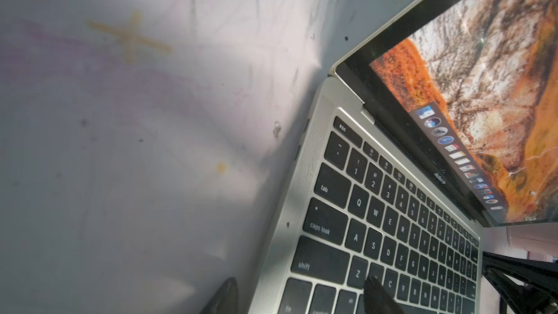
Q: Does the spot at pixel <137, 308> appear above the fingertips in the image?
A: No.
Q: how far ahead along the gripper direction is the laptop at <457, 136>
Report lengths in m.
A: The along-axis distance from the fingertips to the laptop at <457, 136> works out to 0.075m.
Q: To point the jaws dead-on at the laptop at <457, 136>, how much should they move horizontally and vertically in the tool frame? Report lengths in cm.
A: In gripper coordinates, pointing the fingers straight at the laptop at <457, 136> calls for a shift of 10.7cm to the right and 3.5cm up.
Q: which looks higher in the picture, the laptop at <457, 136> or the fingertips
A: The laptop at <457, 136> is higher in the picture.
